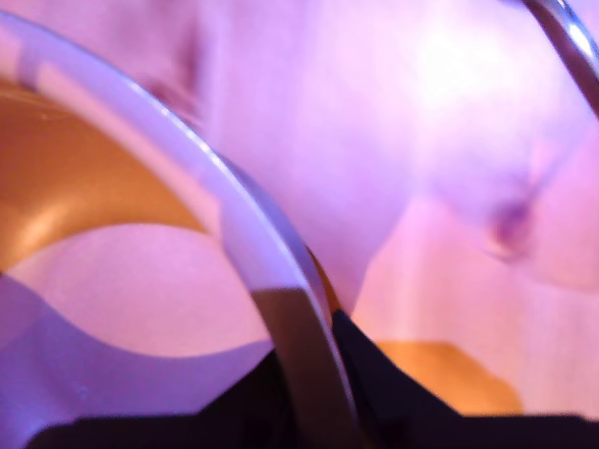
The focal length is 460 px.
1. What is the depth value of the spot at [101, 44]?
0.217 metres
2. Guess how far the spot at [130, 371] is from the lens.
0.172 metres
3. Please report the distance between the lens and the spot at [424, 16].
0.174 metres
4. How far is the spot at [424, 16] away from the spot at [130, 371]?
0.172 metres
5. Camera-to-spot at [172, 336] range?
0.174 metres
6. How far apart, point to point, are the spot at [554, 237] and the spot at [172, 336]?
0.145 metres
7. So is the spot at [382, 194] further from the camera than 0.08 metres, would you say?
yes
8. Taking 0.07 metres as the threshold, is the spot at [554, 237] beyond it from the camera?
yes
